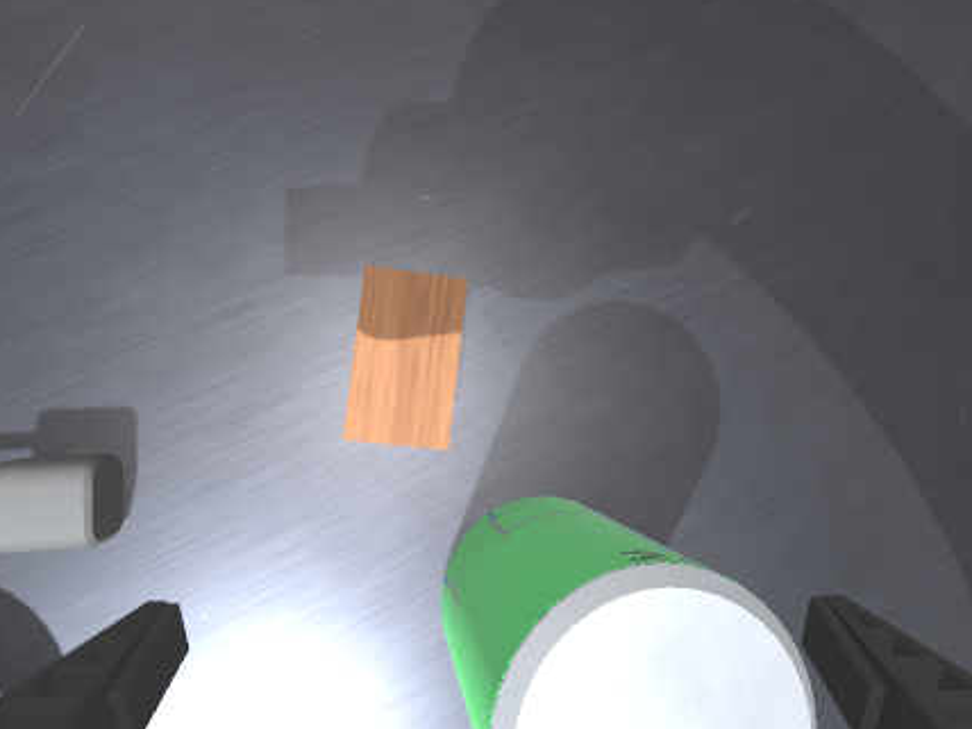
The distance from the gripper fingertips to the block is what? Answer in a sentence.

The gap from the gripper tips to the block is around 11.7 centimetres.

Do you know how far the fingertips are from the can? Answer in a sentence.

Right now, the can is 4.2 centimetres from the gripper tips.

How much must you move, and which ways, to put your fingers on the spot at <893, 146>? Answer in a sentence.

In gripper coordinates, the offset from the fingertips to the spot at <893, 146> is 17.3 centimetres to the right, 6.3 centimetres up and 21.1 centimetres forward.

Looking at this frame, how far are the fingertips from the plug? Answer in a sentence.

Measured at the fingertips, my distance to the plug is 15.6 centimetres.

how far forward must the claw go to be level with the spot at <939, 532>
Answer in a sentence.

Along the gripper's pointing direction, the spot at <939, 532> lies ahead of the fingertips by 14.5 centimetres.

